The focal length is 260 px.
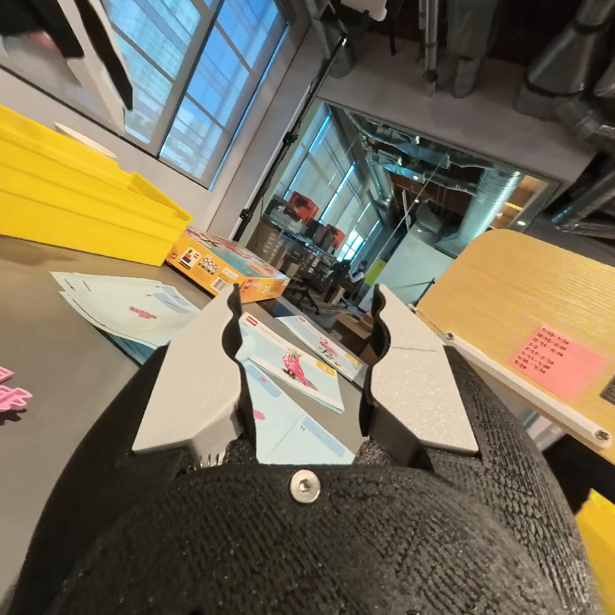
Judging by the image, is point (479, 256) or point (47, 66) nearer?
point (47, 66)

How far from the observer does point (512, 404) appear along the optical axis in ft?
11.137

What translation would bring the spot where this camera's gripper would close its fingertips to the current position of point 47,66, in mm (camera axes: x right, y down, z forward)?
(-198, -171, 44)

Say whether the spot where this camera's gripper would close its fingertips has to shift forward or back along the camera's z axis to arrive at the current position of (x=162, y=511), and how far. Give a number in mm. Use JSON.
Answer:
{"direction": "back", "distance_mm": 106}

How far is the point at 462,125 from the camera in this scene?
2489mm

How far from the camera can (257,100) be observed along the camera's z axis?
3135mm

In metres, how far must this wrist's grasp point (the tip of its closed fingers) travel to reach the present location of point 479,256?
0.424

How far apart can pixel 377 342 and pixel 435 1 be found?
2974 mm

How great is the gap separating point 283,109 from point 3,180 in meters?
3.734

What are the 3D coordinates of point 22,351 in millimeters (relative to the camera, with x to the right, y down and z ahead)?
(-202, 32, 183)

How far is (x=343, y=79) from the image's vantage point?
119.41 inches

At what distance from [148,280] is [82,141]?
0.297 m

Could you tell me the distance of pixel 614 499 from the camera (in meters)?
1.884

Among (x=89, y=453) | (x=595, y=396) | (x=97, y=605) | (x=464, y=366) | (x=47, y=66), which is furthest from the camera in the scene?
(x=595, y=396)

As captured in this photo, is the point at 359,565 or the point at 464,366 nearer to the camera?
the point at 359,565

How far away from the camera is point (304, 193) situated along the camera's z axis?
4.929 meters

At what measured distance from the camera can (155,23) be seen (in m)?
2.186

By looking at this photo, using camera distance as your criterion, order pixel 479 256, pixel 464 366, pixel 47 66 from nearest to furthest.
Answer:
pixel 464 366
pixel 47 66
pixel 479 256

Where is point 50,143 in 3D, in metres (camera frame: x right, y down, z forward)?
(-0.395, -0.252, 0.396)

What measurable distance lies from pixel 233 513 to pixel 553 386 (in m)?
0.463

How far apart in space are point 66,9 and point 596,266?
2.091 feet

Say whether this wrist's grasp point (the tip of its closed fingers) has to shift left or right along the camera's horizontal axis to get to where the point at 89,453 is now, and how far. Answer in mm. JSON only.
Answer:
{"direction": "left", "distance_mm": 50}

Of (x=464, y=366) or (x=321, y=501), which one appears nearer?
(x=321, y=501)

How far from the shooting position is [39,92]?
1.864m

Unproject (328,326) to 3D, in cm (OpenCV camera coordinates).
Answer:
(30.7, 27.9, 383.7)

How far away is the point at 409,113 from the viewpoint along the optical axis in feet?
8.886

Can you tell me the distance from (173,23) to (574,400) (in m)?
3.593
